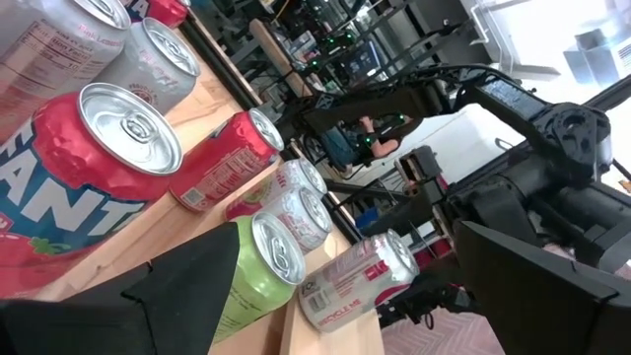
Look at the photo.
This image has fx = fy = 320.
What's the along-axis gap between the gripper tips and the silver Diet Coke can at (299, 208)? Report lengths in inches. Answer in JSON.
Answer: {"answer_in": 7.1}
Horizontal alignment with the silver Diet Coke can at (299, 208) requires moving which way, left or right? Answer in JSON.
Answer: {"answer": "left"}
